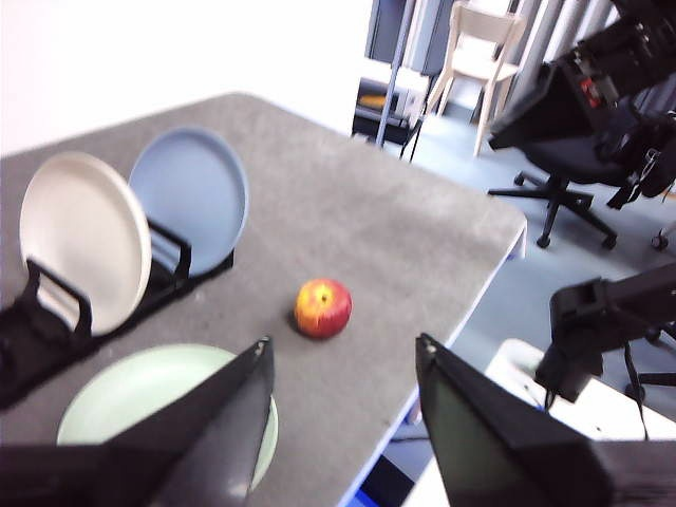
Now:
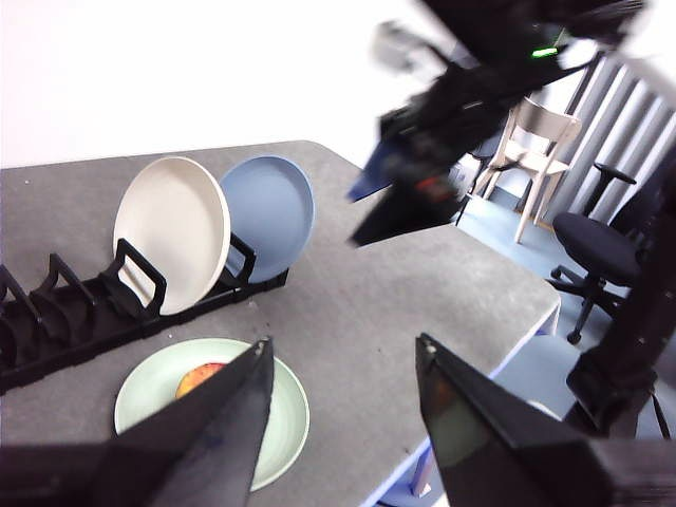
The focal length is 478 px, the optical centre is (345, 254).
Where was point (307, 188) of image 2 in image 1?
[232, 159]
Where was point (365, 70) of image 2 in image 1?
[285, 0]
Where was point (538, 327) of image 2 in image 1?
[507, 255]
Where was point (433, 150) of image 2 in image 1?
moved
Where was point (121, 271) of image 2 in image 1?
[41, 291]
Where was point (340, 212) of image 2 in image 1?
[284, 170]
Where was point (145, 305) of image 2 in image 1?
[72, 329]
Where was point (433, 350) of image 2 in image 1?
on the gripper
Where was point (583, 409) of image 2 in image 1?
[562, 345]
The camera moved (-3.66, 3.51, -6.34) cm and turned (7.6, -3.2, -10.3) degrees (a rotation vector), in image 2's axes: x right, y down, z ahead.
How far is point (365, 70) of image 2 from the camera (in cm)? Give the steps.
Match in image 1: (285, 0)
Lens distortion: small
Corrected for the turn = (285, 0) rotated by (-7.6, 3.2, 10.3) degrees = (353, 73)
Parallax in x = 353 - 365 = -12 px
Pixels from centre = 353 - 345 = 8 px
Depth = (focal length * move right - pixels from centre * move ahead) / parallax = (478 * (-3.66) - 8 * (-6.34)) / (-12) = (-1749.48 - (-50.72)) / (-12) = -1698.76 / (-12) = 141.6 cm
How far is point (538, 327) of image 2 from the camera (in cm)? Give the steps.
Match in image 1: (507, 255)
Lens distortion: small
Corrected for the turn = (507, 255) rotated by (-7.6, 3.2, 10.3) degrees = (531, 352)
Parallax in y = 352 - 327 = 25 px
Pixels from centre = 352 - 254 = 98 px
Depth = (focal length * move down - pixels from centre * move ahead) / parallax = (478 * 3.51 - 98 * (-6.34)) / 25 = (1677.78 - (-621.32)) / 25 = 2299.1 / 25 = 92.0 cm
